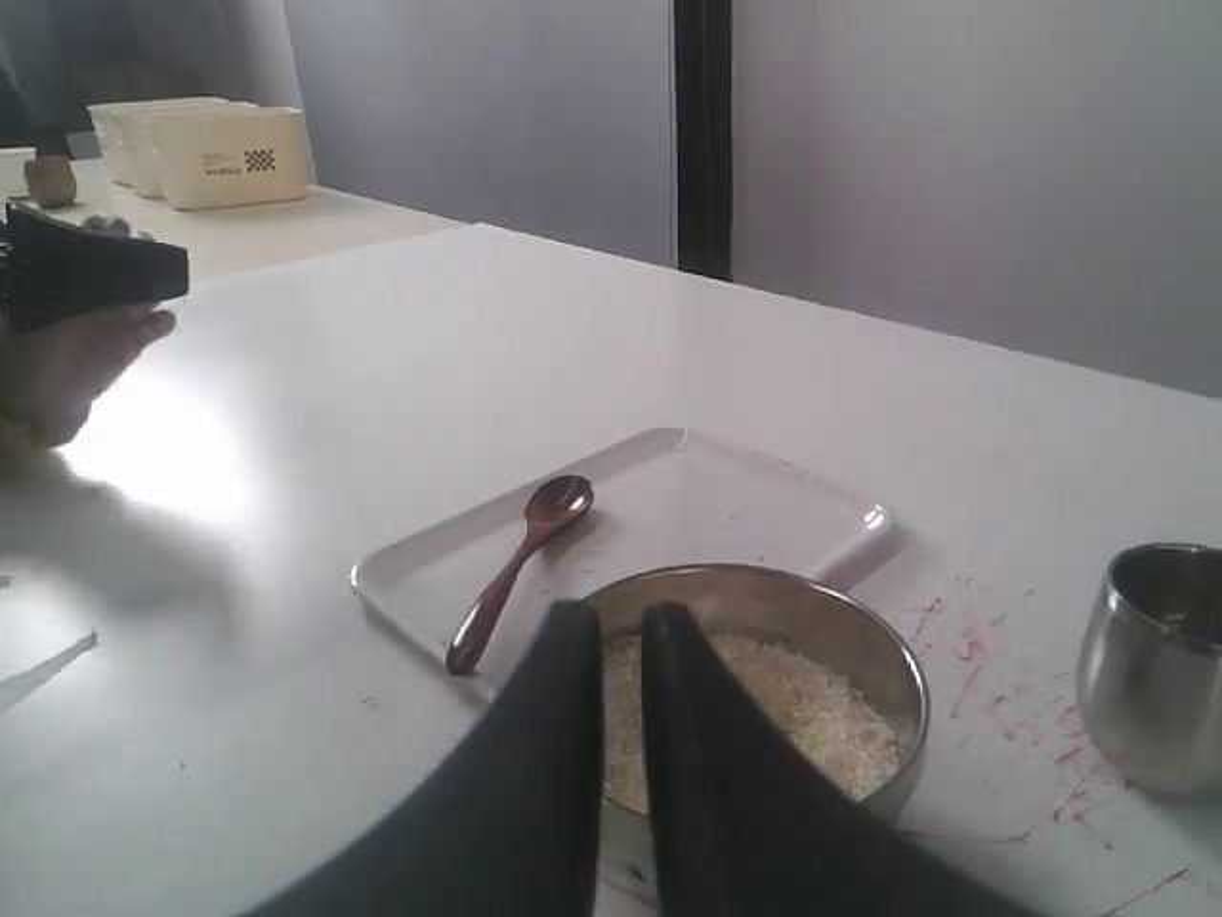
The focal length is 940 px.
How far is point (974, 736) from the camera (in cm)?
40.1
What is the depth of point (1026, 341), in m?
1.080
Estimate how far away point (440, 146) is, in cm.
205.7
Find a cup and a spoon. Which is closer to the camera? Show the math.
Cup: pixel (1152, 648), depth ≈ 34.1 cm
Spoon: pixel (562, 497), depth ≈ 57.6 cm
Compare the depths: 34.1 < 57.6
Closer: cup
